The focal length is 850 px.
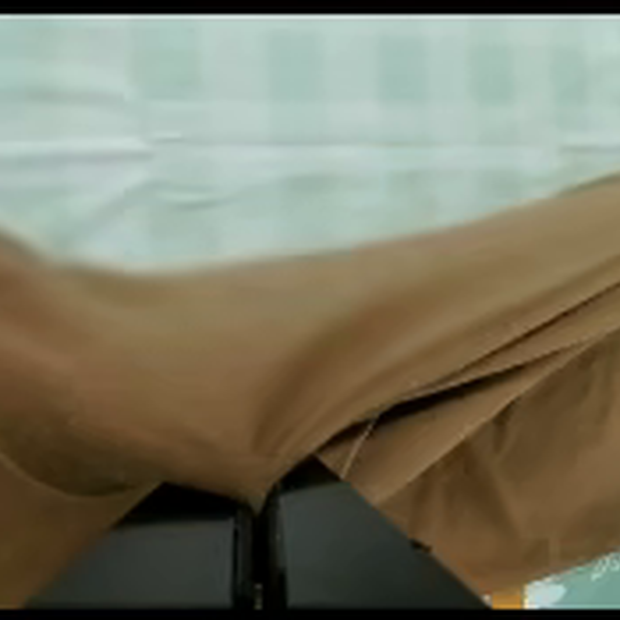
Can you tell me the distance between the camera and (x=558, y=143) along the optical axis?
0.56 m

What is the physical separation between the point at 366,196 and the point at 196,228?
0.11 metres

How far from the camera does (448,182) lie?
50.8cm

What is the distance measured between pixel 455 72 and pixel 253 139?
14.7 cm

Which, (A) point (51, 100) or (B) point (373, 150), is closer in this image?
(A) point (51, 100)

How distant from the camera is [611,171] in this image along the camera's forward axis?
0.59 metres

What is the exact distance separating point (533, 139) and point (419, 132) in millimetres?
93

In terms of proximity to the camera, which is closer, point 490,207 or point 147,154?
point 147,154

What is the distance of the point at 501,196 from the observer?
53.3 cm

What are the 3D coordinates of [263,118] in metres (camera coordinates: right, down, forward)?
(-0.024, -0.098, 0.438)

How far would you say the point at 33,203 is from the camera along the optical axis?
0.37m

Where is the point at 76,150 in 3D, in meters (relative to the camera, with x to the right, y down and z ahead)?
(-0.106, -0.073, 0.384)

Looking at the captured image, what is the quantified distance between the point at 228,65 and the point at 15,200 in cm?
12.8

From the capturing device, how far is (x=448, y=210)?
50.9 cm

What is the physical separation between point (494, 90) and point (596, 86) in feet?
0.31

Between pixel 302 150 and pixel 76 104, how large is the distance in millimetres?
123

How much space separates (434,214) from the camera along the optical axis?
0.50 metres

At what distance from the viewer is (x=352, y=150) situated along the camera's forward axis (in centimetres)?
46.9

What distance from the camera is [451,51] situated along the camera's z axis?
508mm

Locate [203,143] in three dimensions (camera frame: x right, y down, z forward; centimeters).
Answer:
(-5.2, -8.2, 41.9)
